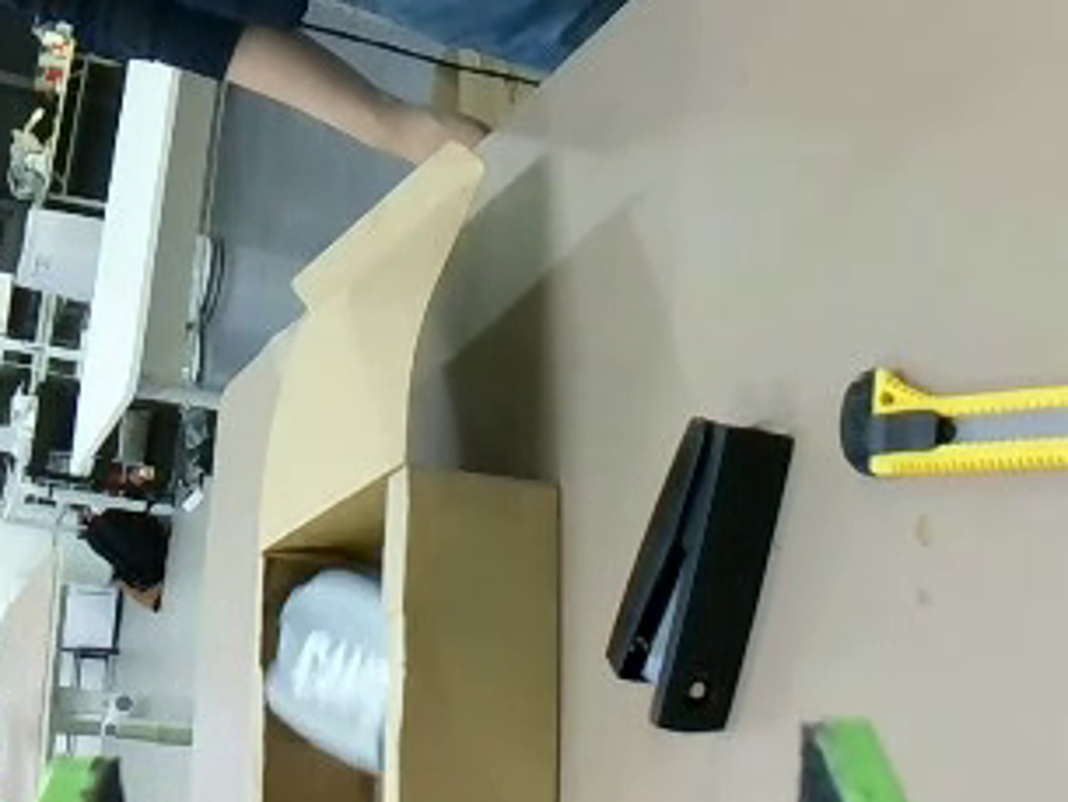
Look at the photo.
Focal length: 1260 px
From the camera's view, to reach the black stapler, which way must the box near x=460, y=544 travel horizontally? Right
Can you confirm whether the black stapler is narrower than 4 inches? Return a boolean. True
